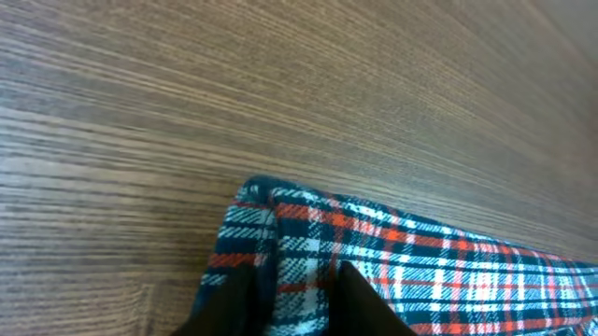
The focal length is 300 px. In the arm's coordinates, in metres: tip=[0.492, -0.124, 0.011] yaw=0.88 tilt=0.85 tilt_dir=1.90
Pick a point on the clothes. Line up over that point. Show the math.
Clothes: at (421, 279)
Where the gripper would land: (297, 276)
Error right in the picture ~ 0.077 m
Error up in the picture ~ -0.007 m
Picture right, in the arm's axes = (cos(yaw), sin(yaw)) = (cos(0.88), sin(0.88)) = (0.637, 0.771)
Picture up, in the arm's axes = (-sin(yaw), cos(yaw)) = (-0.771, 0.637)
Move = error right * picture right + error up * picture up = 0.077 * (0.637, 0.771) + (-0.007) * (-0.771, 0.637) = (0.054, 0.055) m
New position = tip + move = (0.492, -0.124) + (0.054, 0.055) = (0.546, -0.069) m
Distance to move = sqrt(0.054**2 + 0.055**2) = 0.077 m
Lined up before the move (within 0.02 m)? 0.077 >= 0.02, so no
